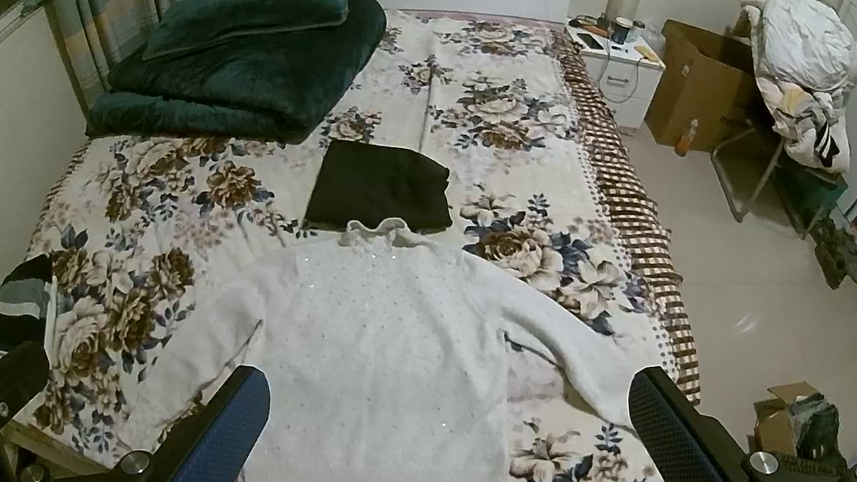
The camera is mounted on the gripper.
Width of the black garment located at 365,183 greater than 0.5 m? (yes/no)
No
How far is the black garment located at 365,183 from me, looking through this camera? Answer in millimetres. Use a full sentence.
The black garment located at 365,183 sits 939 mm from the camera.
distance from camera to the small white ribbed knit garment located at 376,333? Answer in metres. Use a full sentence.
The small white ribbed knit garment located at 376,333 sits 0.754 m from the camera.
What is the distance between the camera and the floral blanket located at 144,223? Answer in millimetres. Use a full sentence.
The floral blanket located at 144,223 appears at a camera distance of 852 mm.
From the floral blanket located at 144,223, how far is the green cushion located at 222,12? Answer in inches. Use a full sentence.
The distance of the floral blanket located at 144,223 from the green cushion located at 222,12 is about 27.6 in.
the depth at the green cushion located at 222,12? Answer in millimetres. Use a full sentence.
The depth of the green cushion located at 222,12 is 1058 mm.
